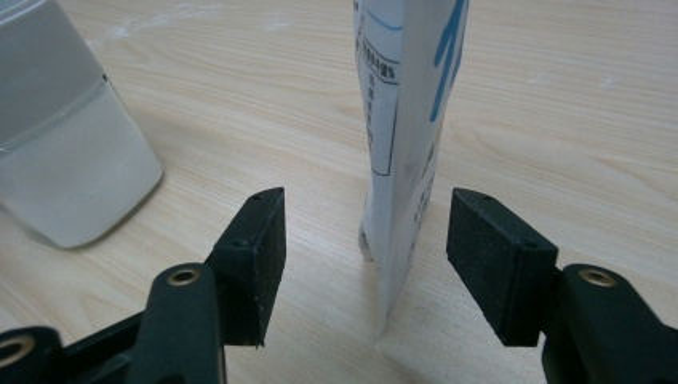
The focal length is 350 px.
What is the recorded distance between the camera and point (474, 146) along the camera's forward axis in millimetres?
207

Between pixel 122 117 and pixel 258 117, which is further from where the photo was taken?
pixel 258 117

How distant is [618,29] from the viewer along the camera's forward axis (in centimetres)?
28.6

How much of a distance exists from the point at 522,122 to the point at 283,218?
18.2 centimetres

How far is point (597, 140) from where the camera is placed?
0.20 meters

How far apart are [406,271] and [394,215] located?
6.5cm

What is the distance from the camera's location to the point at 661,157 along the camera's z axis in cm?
19.0

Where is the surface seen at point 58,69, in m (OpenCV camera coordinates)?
(-0.113, -0.049, 0.140)

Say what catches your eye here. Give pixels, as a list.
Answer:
- upright pouch (405, 136)

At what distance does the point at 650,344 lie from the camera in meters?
0.05

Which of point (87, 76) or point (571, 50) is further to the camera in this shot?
point (571, 50)

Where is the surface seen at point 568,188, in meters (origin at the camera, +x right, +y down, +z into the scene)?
(0.120, -0.002, 0.181)

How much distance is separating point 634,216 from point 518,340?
0.14 m

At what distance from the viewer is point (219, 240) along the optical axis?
72 mm

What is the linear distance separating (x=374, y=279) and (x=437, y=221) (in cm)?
4.5

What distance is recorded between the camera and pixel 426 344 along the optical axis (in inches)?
5.38

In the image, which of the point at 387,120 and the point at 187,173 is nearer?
the point at 387,120

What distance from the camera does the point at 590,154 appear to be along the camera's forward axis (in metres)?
0.20
